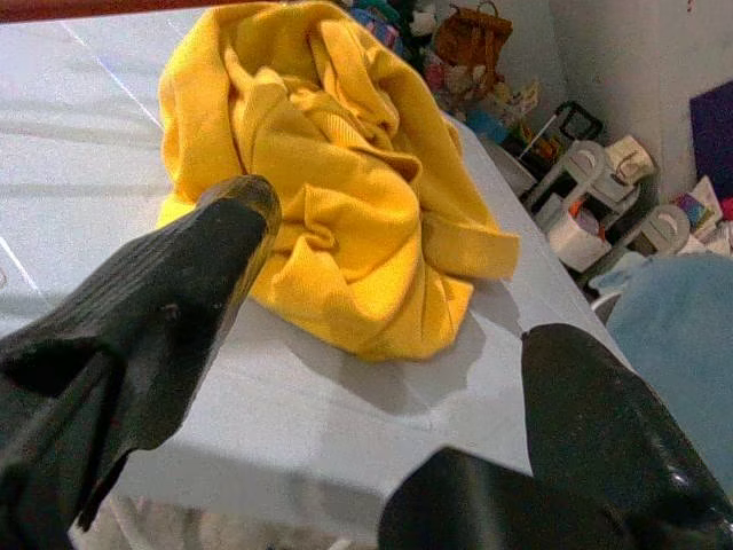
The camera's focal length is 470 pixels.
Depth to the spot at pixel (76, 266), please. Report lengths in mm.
About 177 millimetres.
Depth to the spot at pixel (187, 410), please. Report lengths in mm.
About 72 millimetres.
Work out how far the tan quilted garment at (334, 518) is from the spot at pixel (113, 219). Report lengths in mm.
No tan quilted garment visible.
